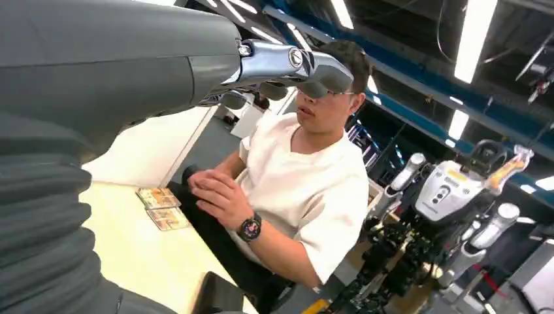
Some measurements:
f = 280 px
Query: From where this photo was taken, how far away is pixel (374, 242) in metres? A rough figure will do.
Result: 2.0
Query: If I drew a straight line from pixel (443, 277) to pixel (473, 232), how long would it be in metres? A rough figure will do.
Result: 0.3
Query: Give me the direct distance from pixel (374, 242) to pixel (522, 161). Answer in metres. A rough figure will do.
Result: 1.0
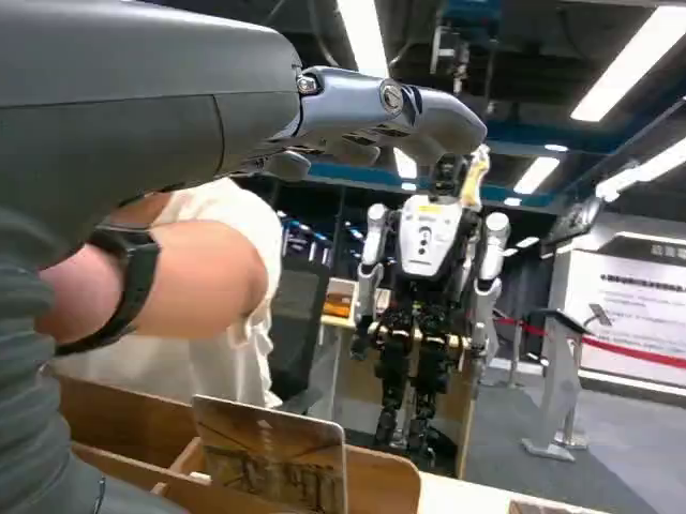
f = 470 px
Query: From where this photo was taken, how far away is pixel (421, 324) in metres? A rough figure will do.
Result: 2.1
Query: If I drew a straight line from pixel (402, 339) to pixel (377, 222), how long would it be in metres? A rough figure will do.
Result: 0.6
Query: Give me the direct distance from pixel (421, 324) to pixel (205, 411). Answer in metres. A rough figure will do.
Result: 2.0
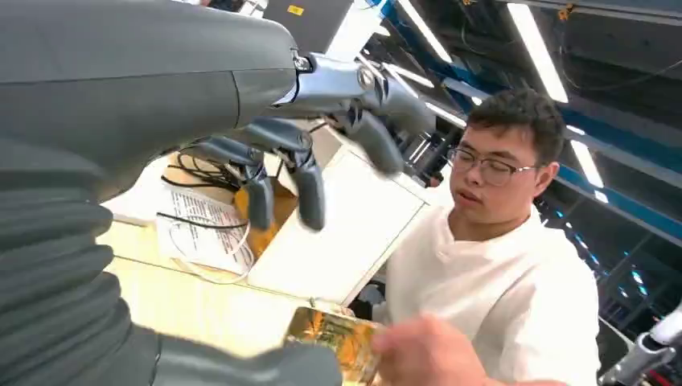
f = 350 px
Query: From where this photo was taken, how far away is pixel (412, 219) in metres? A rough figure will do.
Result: 0.5
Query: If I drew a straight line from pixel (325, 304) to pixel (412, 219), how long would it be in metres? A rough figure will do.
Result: 0.2
